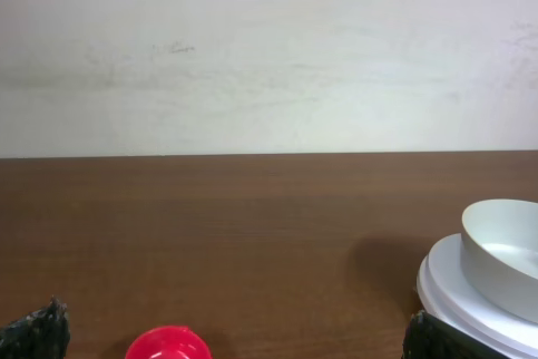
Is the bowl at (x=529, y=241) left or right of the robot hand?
right

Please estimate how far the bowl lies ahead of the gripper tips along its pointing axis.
206 millimeters

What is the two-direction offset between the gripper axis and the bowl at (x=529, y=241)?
right by 261 millimeters / down by 104 millimeters

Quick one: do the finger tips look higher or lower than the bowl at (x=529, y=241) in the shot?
lower

